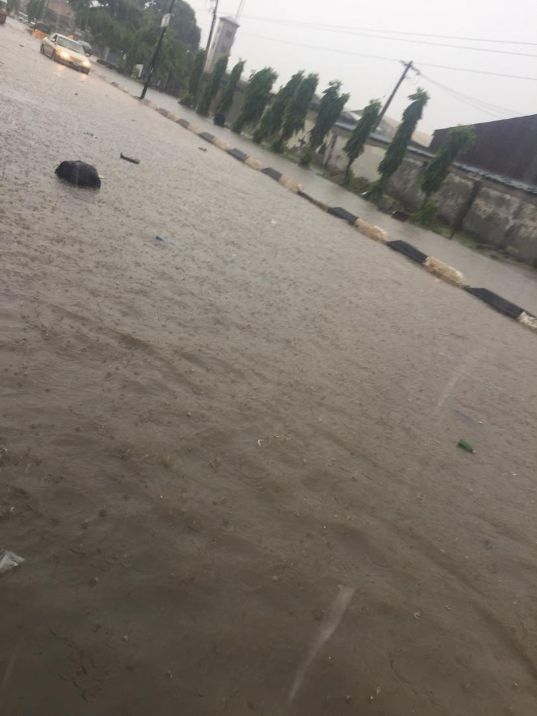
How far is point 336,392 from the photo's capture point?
13.3ft

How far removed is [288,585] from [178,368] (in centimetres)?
168

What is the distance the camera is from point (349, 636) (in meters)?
2.09

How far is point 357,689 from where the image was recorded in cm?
189

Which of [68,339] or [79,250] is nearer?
[68,339]

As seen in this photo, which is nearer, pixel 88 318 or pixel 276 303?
pixel 88 318

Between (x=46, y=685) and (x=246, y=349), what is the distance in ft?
9.33

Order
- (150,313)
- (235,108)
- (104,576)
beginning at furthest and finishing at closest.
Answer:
(235,108) > (150,313) > (104,576)

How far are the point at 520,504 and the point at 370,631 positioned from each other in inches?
78.8

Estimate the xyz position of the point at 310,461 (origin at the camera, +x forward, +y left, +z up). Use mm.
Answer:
(3113, -259, -634)

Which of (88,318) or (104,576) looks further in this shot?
(88,318)

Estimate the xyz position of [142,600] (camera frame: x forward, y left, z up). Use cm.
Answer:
(187, 46, -90)

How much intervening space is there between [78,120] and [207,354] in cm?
959

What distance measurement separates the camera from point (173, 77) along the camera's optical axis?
162 feet

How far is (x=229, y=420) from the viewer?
3143 millimetres

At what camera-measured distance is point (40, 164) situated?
6555 mm

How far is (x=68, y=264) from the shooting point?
4.11 metres

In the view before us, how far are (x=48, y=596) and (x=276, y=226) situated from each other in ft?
27.8

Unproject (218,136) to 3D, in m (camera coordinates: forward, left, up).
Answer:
(25.31, 2.50, 11.06)

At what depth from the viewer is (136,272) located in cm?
454

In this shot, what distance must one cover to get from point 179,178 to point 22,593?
9169 millimetres

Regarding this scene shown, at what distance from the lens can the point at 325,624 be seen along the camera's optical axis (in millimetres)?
2100

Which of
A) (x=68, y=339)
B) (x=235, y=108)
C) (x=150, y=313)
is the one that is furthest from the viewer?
(x=235, y=108)
